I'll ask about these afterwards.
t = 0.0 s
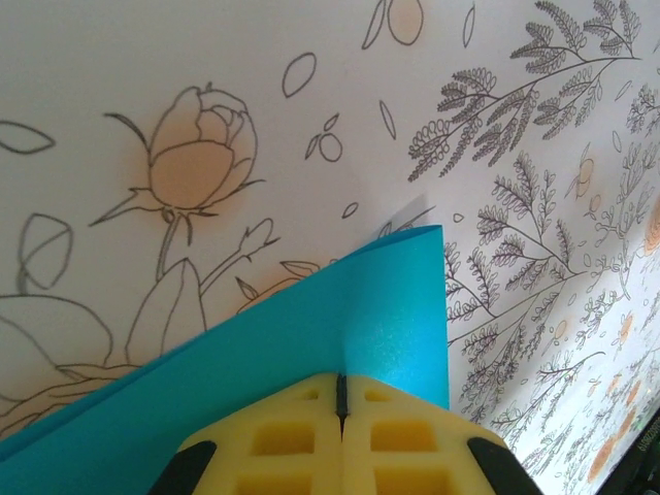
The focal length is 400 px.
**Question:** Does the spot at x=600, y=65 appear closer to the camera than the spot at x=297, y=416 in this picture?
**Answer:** No

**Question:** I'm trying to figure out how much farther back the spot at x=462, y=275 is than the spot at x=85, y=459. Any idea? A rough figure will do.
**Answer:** About 5 cm

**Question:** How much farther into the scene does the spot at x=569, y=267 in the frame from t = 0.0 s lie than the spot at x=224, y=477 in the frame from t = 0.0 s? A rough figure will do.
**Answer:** About 10 cm

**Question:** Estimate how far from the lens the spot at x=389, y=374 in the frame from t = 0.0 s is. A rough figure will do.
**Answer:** About 10 cm

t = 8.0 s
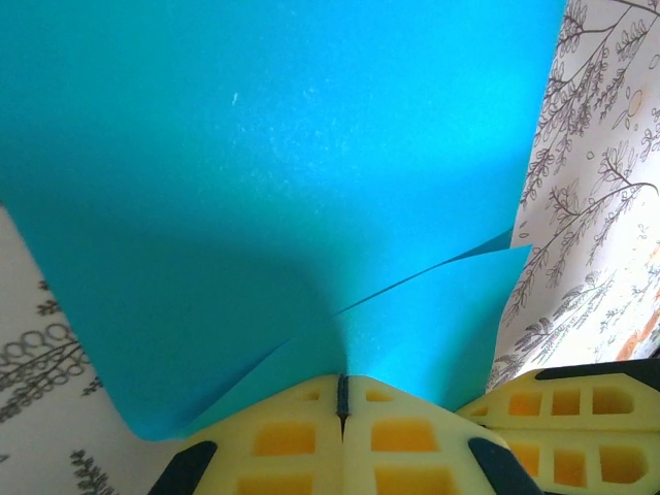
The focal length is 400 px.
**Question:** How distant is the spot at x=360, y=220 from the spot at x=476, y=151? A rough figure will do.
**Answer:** About 4 cm

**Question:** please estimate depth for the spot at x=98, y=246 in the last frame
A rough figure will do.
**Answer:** About 5 cm

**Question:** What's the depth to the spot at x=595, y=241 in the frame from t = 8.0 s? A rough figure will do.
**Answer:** About 16 cm

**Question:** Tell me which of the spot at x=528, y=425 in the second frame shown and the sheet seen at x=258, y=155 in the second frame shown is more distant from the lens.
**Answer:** The spot at x=528, y=425 in the second frame shown

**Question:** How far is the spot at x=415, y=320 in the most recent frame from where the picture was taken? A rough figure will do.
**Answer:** About 10 cm

